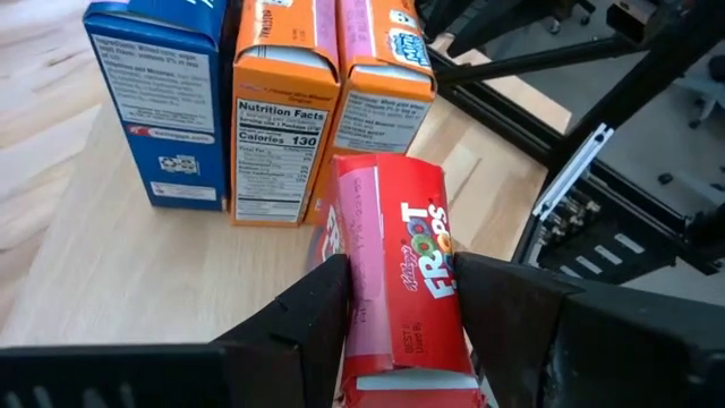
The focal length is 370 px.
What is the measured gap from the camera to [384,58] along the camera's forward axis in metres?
0.145

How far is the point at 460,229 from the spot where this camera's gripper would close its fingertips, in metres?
0.388

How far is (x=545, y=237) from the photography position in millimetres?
730

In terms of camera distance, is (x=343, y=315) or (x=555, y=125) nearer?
(x=343, y=315)

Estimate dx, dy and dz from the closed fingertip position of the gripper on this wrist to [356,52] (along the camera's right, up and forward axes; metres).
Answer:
(-0.014, 0.080, 0.034)

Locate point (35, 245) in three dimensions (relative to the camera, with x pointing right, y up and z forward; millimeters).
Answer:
(-290, -33, 319)

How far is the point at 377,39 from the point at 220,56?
2.44 inches

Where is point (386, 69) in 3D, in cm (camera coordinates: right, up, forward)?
(0.8, 5.5, 14.5)

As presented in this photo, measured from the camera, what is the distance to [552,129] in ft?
2.044

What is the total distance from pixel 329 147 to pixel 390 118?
0.033 meters

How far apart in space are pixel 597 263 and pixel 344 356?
0.739 m

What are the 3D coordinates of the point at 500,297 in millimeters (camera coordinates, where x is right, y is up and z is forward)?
(28, -18, 75)

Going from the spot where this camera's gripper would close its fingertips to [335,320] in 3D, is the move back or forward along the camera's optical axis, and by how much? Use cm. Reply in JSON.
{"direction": "back", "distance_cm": 2.8}

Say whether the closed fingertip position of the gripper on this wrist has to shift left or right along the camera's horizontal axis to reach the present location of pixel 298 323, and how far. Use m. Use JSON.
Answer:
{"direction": "left", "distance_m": 0.022}

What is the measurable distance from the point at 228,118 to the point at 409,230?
0.353ft

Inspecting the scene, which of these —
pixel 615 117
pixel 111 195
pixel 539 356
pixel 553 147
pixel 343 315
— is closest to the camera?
pixel 539 356

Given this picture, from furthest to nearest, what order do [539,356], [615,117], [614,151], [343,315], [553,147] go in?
[614,151]
[553,147]
[615,117]
[343,315]
[539,356]

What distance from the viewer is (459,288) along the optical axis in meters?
0.096

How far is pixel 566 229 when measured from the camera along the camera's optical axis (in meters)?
0.690

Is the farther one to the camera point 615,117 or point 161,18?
point 615,117

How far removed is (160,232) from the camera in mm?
210

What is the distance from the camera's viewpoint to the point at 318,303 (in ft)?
0.240

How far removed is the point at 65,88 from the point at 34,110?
0.042m

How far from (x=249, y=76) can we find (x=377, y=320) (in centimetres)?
9.9

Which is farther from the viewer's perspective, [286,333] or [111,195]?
[111,195]

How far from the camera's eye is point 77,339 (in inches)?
6.78

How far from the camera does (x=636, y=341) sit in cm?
4.0
